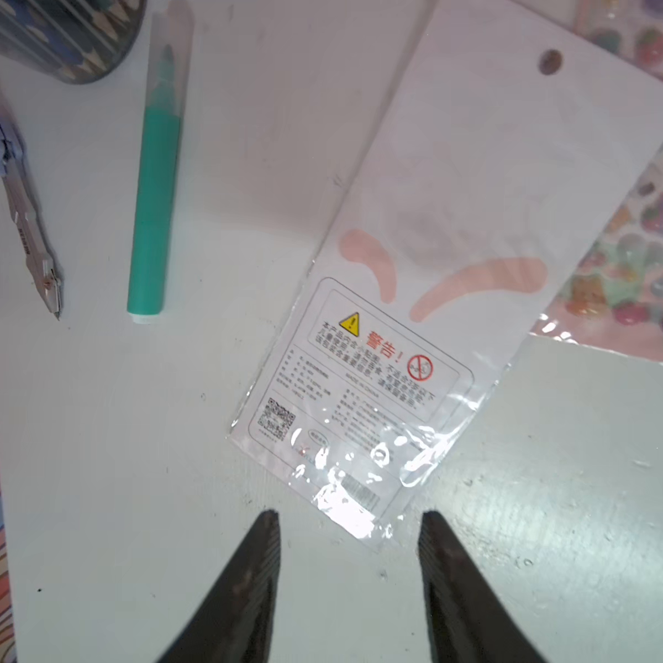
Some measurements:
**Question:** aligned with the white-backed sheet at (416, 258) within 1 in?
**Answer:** No.

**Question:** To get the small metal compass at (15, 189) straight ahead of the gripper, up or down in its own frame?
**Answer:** up

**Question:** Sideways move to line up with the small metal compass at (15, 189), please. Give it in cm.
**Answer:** left by 18.6

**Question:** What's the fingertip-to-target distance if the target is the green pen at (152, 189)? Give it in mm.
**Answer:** 170

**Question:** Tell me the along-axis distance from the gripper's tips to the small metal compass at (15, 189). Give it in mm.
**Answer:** 156

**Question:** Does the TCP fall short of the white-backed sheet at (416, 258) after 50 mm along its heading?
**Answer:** Yes.

